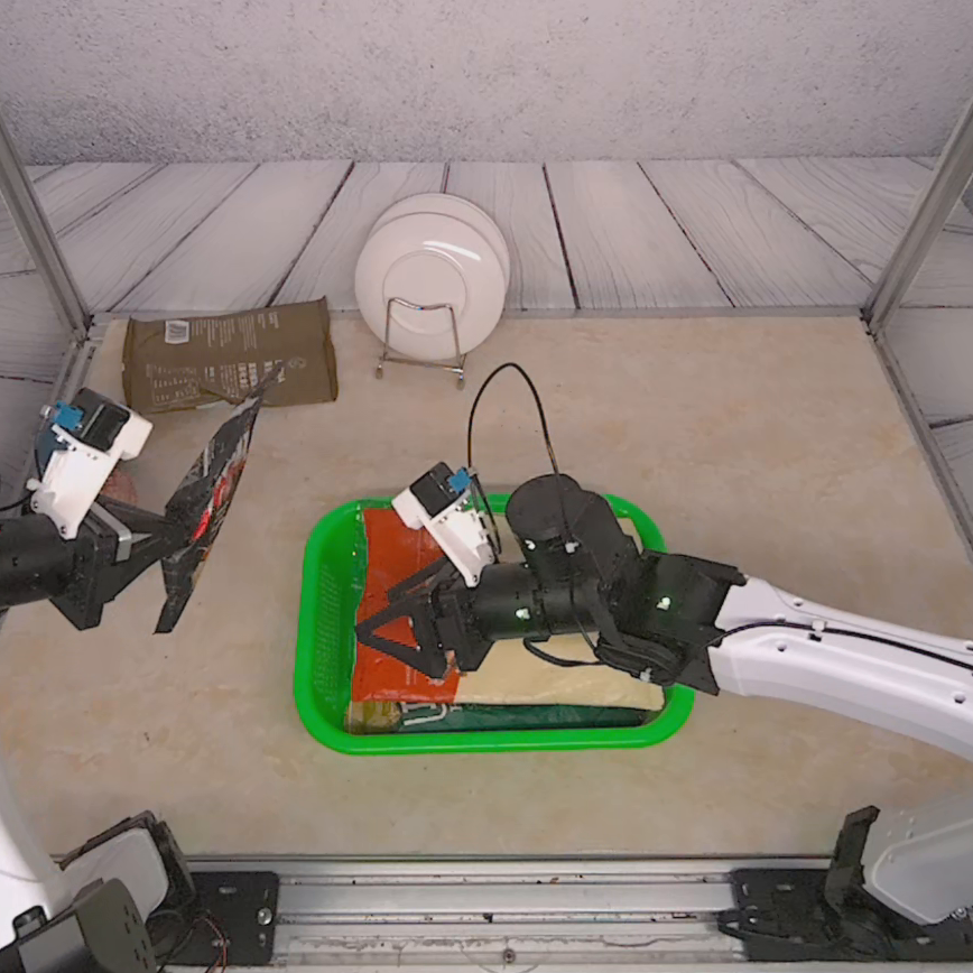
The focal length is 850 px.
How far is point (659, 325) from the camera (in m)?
1.22
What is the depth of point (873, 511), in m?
1.03
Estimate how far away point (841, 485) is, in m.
1.05
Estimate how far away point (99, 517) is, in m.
0.56
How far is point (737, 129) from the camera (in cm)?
104.4
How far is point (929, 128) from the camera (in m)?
1.04
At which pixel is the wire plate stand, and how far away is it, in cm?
(456, 362), 114.2 cm
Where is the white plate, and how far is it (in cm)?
(434, 271), 108.3 cm
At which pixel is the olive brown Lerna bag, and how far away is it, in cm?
(231, 355), 117.0 cm
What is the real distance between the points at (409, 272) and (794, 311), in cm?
60.4
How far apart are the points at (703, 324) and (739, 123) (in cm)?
29.9
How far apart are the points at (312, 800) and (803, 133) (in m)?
0.95
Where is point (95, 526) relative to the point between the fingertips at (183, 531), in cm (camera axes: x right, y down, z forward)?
-2.8, -2.1, -9.7
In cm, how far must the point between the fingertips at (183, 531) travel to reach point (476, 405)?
24.3
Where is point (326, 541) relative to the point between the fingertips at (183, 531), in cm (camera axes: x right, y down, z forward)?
7.8, 5.6, 24.7
